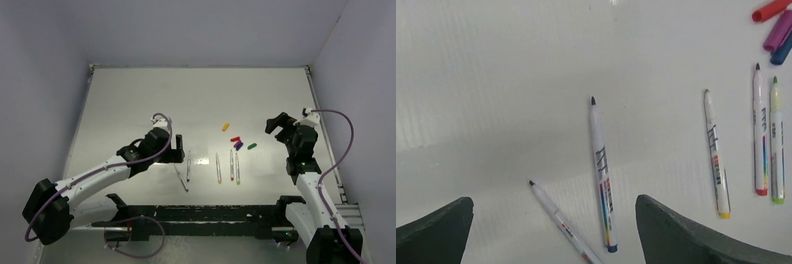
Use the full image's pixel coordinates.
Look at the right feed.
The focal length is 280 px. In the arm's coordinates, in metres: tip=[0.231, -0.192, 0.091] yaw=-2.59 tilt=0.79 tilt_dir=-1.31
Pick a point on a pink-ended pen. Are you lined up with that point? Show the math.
Pink-ended pen: pixel (572, 235)
Going straight down, the gripper lands at: (531, 178)
Offset right in the image ≈ 0.035 m
Offset up in the image ≈ -0.051 m
Image right, in the arm's axes = (cos(yaw), sin(yaw)) = (cos(-2.59), sin(-2.59)) = (-0.852, -0.524)
Image up, in the arm's axes = (-sin(yaw), cos(yaw)) = (0.524, -0.852)
Move = offset right × image right + offset up × image up = 0.035 × (-0.852, -0.524) + (-0.051) × (0.524, -0.852) = (-0.057, 0.025) m
Goal = tip + move = (0.231, -0.192) + (-0.057, 0.025) = (0.174, -0.167) m
Length of the move = √((-0.057)² + 0.025²) = 0.062 m
Lined up (within 0.02 m)? 0.062 ≥ 0.02, so no
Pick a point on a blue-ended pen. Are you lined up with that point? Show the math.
Blue-ended pen: pixel (601, 177)
Going straight down, the gripper lands at: (531, 178)
Offset right in the image ≈ 0.058 m
Offset up in the image ≈ -0.001 m
Image right, in the arm's axes = (cos(yaw), sin(yaw)) = (cos(-2.59), sin(-2.59)) = (-0.852, -0.524)
Image up, in the arm's axes = (-sin(yaw), cos(yaw)) = (0.524, -0.852)
Move = offset right × image right + offset up × image up = 0.058 × (-0.852, -0.524) + (-0.001) × (0.524, -0.852) = (-0.050, -0.030) m
Goal = tip + move = (0.231, -0.192) + (-0.050, -0.030) = (0.181, -0.222) m
Length of the move = √((-0.050)² + (-0.030)²) = 0.058 m
Lined up (within 0.02 m)? 0.058 ≥ 0.02, so no
